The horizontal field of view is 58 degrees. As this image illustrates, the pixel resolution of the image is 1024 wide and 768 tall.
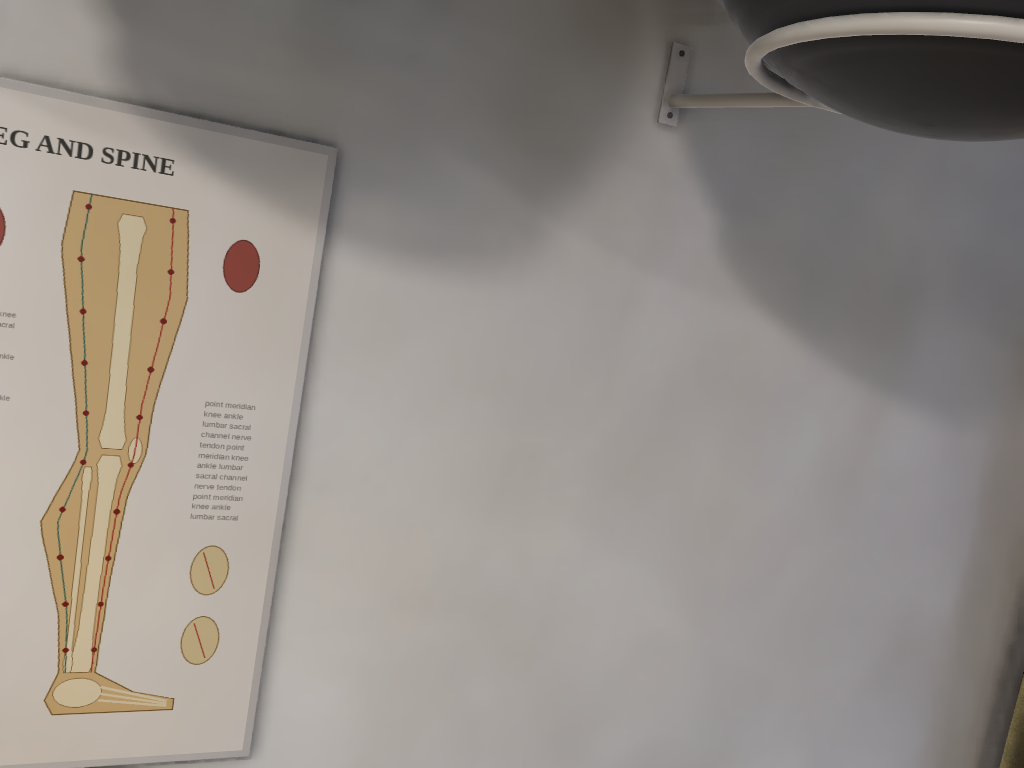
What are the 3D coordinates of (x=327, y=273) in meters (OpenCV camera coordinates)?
(-0.207, -0.124, 1.036)

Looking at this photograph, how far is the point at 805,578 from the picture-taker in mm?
1418

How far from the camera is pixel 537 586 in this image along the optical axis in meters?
1.228

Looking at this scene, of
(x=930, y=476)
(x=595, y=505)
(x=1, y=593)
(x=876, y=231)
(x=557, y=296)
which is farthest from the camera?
(x=930, y=476)

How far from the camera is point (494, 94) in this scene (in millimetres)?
1072

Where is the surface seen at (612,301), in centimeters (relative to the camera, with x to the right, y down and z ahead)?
(13.0, -10.6, 118.8)

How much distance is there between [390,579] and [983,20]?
2.786 ft

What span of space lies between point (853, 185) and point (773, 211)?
14.2 cm

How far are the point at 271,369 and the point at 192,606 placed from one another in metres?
0.283

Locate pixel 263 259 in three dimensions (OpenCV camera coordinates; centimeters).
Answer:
(-26.8, -13.4, 99.3)

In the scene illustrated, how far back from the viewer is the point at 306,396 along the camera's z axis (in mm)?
1054

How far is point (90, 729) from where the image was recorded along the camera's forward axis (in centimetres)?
101.9

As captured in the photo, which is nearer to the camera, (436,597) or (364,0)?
(364,0)

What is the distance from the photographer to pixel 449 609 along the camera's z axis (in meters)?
1.182

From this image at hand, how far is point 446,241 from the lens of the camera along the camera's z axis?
1084 mm

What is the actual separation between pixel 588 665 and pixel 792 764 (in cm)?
45.6

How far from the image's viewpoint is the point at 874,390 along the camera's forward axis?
1.398m

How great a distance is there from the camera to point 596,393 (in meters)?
1.205

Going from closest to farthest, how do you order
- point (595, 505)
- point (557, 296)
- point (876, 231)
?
point (557, 296), point (595, 505), point (876, 231)

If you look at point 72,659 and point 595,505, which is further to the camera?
point 595,505

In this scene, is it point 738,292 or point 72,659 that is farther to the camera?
point 738,292

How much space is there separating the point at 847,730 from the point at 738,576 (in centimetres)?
39.5

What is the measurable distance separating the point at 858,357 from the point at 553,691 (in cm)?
66.0
